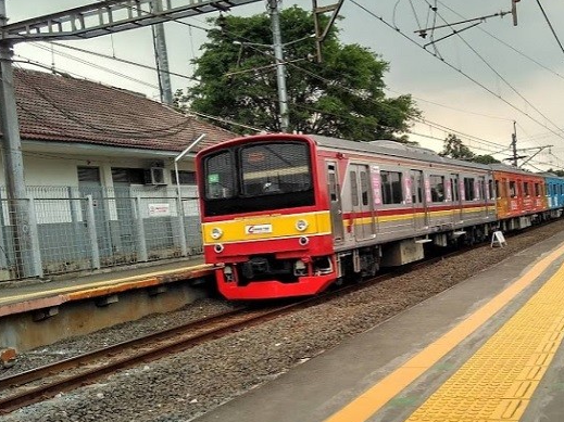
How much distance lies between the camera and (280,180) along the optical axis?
11553mm

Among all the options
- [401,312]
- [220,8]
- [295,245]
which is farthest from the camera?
[220,8]

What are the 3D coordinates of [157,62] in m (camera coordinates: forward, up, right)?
(32.51, 6.92, -5.77)

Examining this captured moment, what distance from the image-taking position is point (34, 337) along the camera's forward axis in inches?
397

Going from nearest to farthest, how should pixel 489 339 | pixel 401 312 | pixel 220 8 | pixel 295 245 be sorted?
1. pixel 489 339
2. pixel 401 312
3. pixel 295 245
4. pixel 220 8

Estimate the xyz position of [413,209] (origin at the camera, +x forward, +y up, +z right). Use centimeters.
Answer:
(1567, 3, 303)

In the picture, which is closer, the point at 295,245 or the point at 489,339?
the point at 489,339

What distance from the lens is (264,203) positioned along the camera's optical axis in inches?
458

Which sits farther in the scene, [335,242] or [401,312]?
[335,242]

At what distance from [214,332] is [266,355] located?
219cm

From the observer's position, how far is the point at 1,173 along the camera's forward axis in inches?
674

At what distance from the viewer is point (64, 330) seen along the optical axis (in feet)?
34.8

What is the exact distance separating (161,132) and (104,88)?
460 centimetres

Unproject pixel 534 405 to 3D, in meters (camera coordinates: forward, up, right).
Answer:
(4.25, -1.23, 1.60)

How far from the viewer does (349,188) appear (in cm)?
1239

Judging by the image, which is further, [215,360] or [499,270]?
[499,270]

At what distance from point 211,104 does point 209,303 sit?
20588mm

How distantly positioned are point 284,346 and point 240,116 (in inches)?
992

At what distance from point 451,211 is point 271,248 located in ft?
29.2

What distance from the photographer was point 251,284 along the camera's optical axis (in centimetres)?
1193

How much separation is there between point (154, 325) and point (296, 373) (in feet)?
18.9

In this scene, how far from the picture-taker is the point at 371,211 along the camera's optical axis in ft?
43.6

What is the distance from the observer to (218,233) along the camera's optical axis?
472 inches
